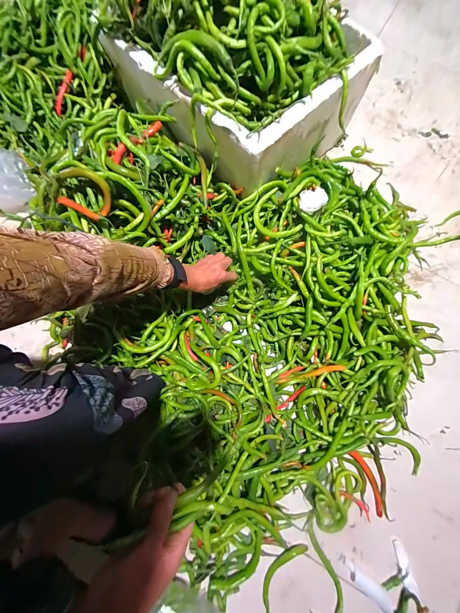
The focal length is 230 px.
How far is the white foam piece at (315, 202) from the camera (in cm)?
54.0
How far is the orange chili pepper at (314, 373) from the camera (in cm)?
55.8
